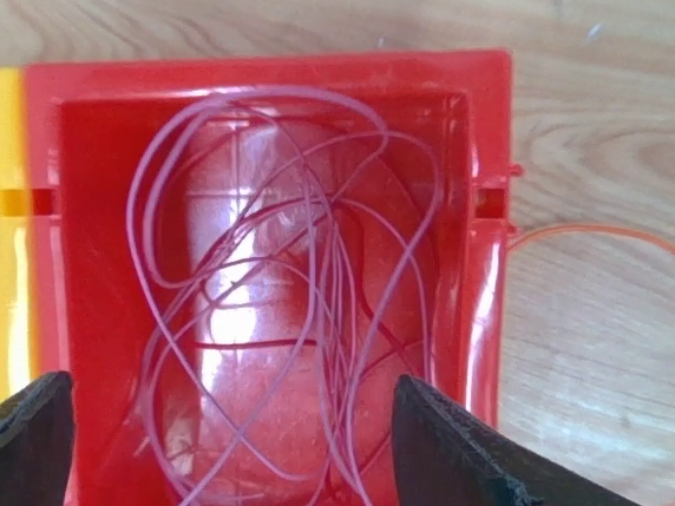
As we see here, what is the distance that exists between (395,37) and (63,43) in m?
0.116

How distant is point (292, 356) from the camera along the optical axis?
0.879 ft

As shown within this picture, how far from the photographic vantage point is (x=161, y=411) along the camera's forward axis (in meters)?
0.272

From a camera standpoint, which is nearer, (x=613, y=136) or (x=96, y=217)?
(x=96, y=217)

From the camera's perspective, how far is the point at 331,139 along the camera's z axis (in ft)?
0.845

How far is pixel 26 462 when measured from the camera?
4.20 inches

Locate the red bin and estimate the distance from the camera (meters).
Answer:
(267,67), 0.185 meters

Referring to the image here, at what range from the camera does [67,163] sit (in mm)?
194

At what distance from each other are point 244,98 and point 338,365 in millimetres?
114

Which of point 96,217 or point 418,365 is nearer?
point 96,217

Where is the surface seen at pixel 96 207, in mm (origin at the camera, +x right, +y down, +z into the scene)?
(-69, -13, 214)

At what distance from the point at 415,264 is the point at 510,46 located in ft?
0.247

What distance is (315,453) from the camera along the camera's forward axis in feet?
0.894

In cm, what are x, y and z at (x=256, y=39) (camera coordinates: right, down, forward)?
(-2.8, -7.2, 26.2)

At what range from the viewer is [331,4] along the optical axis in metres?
0.260

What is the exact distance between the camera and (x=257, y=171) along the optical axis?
0.866ft

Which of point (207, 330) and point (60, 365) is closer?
point (60, 365)

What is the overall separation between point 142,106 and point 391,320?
11.7cm
